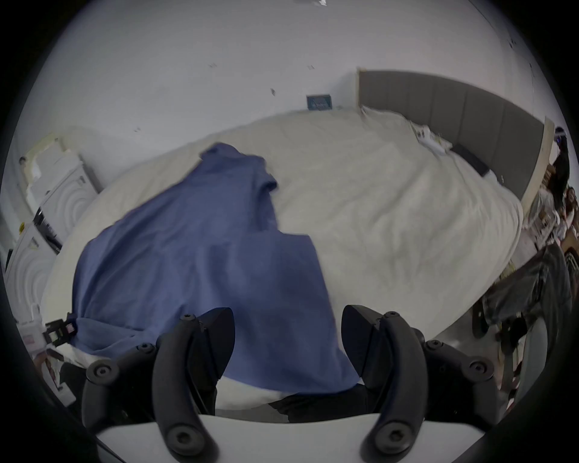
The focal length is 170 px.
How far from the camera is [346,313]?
108 mm

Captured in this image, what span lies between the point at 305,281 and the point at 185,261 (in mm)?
176

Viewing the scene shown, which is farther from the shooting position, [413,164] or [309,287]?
[413,164]

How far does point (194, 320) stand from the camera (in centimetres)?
7.2

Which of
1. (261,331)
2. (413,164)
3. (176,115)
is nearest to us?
(261,331)

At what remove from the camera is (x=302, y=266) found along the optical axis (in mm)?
196

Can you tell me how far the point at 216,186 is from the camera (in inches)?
13.94

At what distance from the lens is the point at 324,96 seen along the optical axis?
93.9 cm

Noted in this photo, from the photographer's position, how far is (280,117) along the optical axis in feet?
2.765

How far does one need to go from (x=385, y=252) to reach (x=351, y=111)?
0.923 m

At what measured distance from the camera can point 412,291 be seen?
6.25 inches

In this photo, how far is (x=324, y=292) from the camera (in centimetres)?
17.5

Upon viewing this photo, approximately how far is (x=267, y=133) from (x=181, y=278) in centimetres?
60.3

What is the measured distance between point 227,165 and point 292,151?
174mm

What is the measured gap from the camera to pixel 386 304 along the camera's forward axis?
0.510 ft

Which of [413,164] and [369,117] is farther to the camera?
[369,117]

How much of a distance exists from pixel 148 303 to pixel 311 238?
0.259 metres

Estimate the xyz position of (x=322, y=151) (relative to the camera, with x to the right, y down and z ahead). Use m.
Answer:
(0.086, -0.209, 0.412)

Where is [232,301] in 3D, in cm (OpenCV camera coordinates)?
(-6.3, 7.7, 17.3)

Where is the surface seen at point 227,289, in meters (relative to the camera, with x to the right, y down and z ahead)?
(-0.072, 0.066, 0.183)

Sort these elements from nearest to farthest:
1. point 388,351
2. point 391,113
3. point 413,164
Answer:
point 388,351, point 413,164, point 391,113

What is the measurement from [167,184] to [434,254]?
2.118 feet
